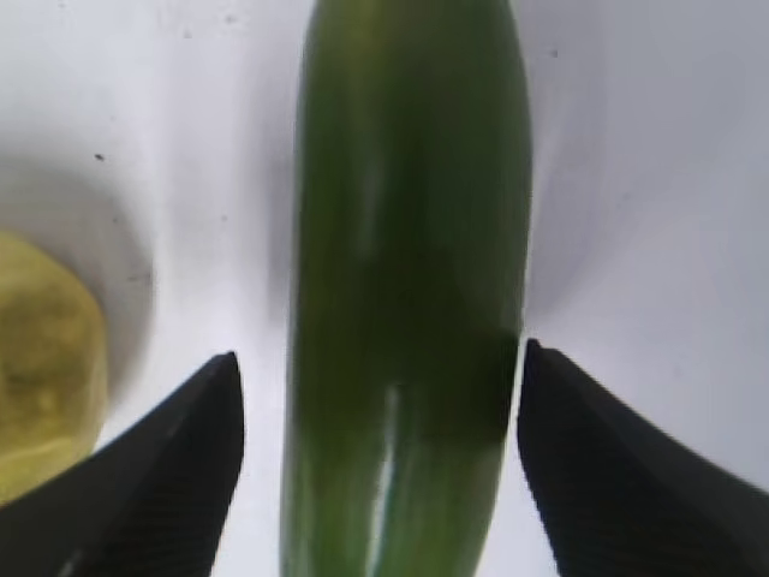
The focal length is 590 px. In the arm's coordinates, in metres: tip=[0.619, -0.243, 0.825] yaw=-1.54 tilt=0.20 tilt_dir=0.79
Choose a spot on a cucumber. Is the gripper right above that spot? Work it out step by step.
Cucumber: pixel (409, 290)
Going straight down, the gripper lands at: (381, 390)
Error right in the image ≈ 0.007 m
Error up in the image ≈ 0.026 m
Image right, in the arm's axes = (cos(yaw), sin(yaw)) = (cos(-1.54), sin(-1.54)) = (0.031, -1.000)
Image up, in the arm's axes = (-sin(yaw), cos(yaw)) = (1.000, 0.031)
Move = error right * image right + error up * image up = 0.007 * (0.031, -1.000) + 0.026 * (1.000, 0.031) = (0.026, -0.006) m
New position = tip + move = (0.619, -0.243) + (0.026, -0.006) = (0.645, -0.249) m
Length of the move = sqrt(0.026^2 + (-0.006)^2) = 0.027 m
Lined up (within 0.02 m)? 0.027 >= 0.02, so no
